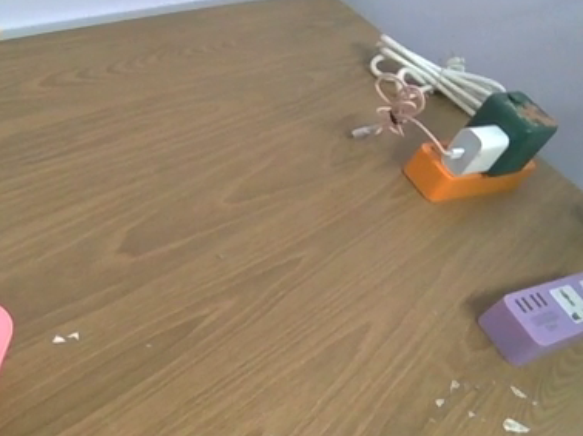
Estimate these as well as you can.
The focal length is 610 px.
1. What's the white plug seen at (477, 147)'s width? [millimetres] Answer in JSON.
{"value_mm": 55}
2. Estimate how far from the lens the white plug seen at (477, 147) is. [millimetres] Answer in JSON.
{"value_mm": 529}
